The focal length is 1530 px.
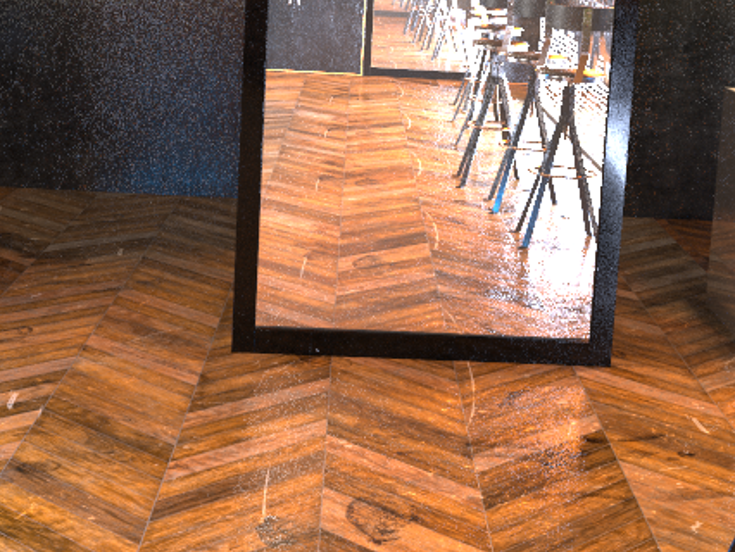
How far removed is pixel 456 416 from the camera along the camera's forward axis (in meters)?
4.52

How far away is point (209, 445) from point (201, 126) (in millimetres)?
3708

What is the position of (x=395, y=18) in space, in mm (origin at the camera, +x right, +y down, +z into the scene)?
(90, -824, 4856)

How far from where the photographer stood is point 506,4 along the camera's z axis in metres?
4.84

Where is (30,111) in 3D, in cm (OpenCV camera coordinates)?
(-166, -82, 766)

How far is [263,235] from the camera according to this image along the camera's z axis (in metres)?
5.01

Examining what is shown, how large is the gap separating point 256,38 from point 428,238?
86 centimetres

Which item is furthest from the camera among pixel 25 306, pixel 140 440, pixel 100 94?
pixel 100 94

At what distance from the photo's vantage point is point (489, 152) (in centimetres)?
496

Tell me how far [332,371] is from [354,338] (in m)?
0.19

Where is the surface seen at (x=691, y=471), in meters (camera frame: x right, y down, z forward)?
(0.88, 0.53, 4.15)

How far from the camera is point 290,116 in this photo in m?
4.92

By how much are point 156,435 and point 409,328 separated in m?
1.12

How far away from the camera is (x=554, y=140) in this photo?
195 inches

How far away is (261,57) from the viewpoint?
4857 mm

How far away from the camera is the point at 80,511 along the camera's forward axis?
3726 mm

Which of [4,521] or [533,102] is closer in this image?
[4,521]

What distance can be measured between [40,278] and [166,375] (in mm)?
1325

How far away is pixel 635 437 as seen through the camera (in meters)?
4.41

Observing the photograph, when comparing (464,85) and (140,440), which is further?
(464,85)

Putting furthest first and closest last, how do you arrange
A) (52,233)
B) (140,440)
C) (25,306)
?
(52,233)
(25,306)
(140,440)

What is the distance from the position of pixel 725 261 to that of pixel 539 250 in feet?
3.46

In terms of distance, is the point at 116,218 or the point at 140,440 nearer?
the point at 140,440
